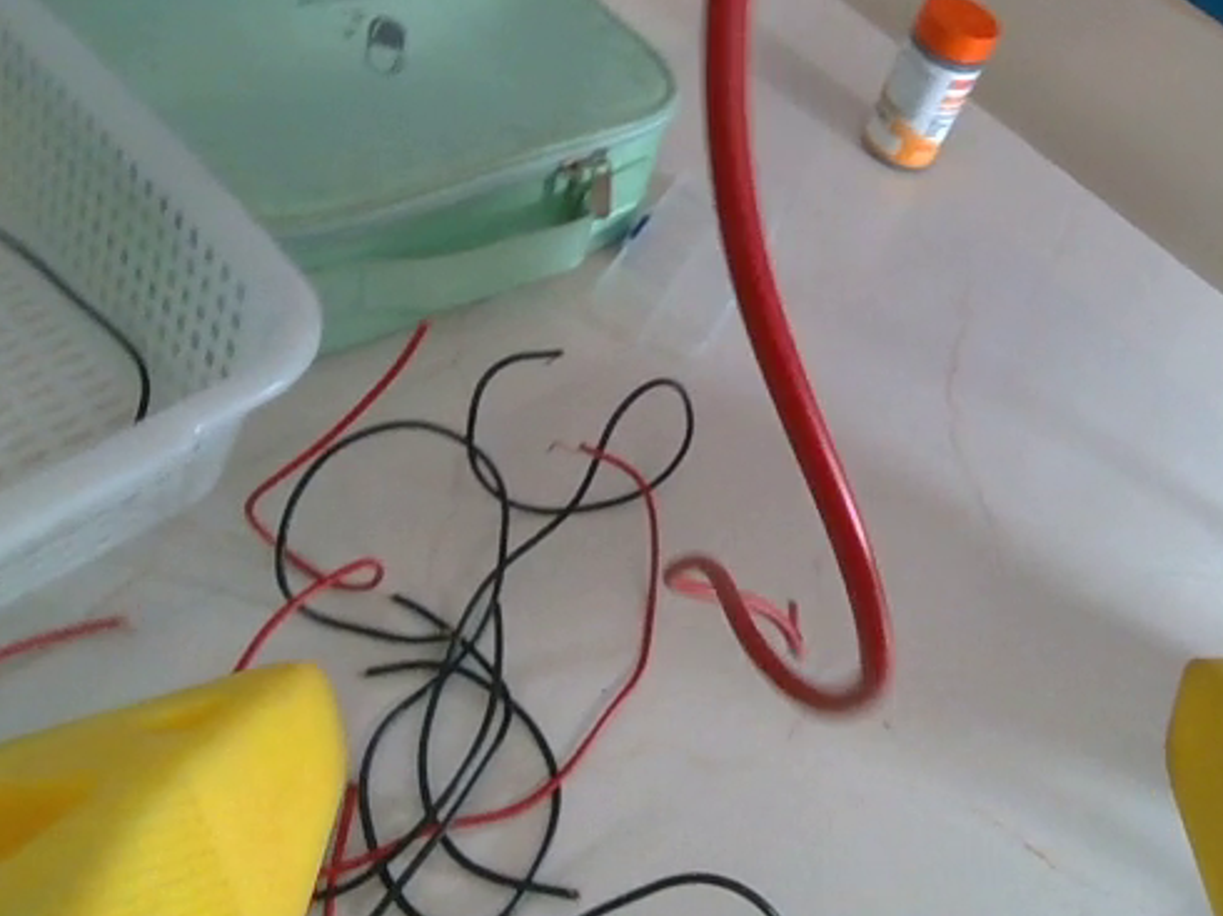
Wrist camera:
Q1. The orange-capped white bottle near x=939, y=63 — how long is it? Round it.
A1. 11 centimeters

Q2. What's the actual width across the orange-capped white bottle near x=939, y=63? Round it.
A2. 5 centimeters

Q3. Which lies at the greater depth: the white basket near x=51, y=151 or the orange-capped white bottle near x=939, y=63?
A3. the orange-capped white bottle

